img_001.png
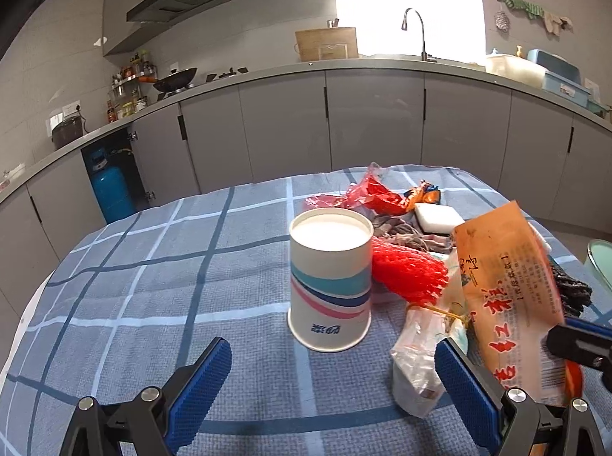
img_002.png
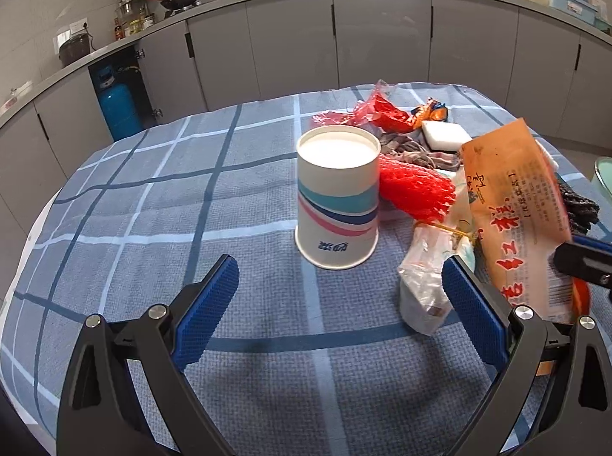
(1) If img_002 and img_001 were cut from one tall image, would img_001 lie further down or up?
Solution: Up
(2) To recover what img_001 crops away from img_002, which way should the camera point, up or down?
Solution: Down
